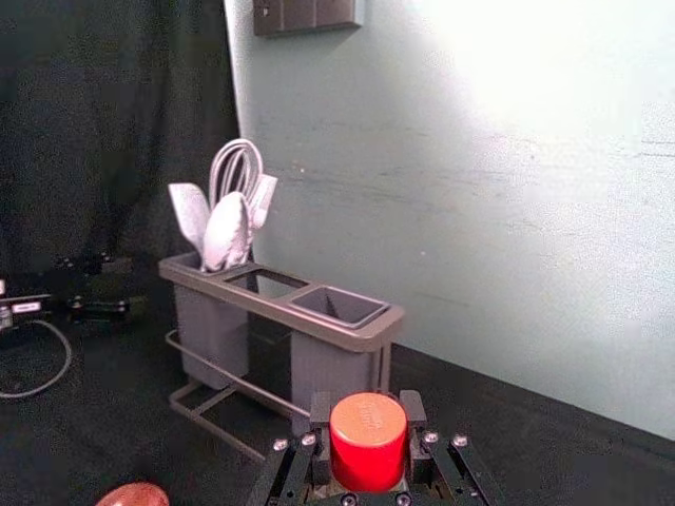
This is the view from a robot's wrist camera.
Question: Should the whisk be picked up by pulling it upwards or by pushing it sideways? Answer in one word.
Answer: Upwards

Question: What is the depth value of the spot at 369,441? Use inches. Roughly is fine. Spell it out.
Answer: Five inches

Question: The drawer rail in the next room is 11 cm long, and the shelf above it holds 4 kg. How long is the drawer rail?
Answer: 11 cm

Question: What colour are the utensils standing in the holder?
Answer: The utensils are a pale pinkish white.

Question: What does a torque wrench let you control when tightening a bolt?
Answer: The turning force applied

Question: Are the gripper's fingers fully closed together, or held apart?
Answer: Held apart, around an object

